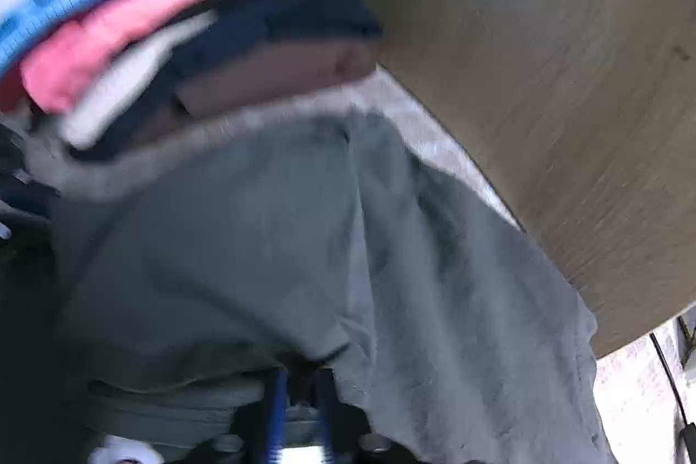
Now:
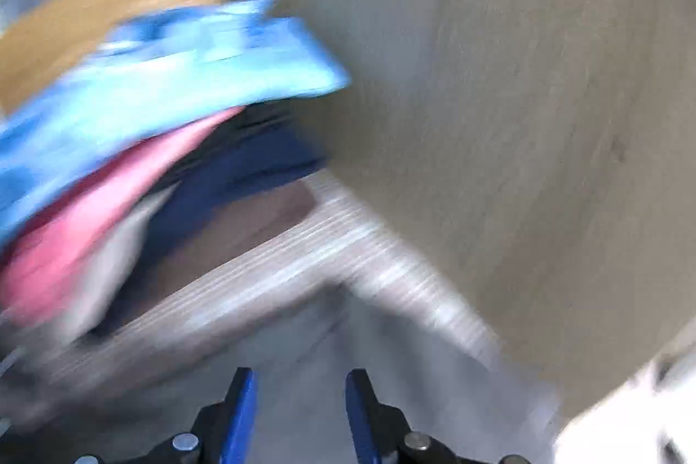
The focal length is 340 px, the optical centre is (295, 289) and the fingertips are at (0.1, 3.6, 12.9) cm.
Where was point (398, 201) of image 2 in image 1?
[449, 89]
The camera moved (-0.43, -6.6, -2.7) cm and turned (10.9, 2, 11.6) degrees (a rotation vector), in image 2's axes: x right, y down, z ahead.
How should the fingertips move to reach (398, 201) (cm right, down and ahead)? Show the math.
Same point in image 1: (449, 89)
Lens distortion: too large to triangulate
Estimated depth: about 29.0 cm
Right of the camera: about 9.3 cm
Down from the camera: about -7.9 cm
From the fingertips = (right, down, depth) - fingertips = (9.3, -7.9, 29.0) - (0.1, 3.6, 12.9) = (9.2, -11.5, 16.1) cm
Would closing now pinch that exact spot? no
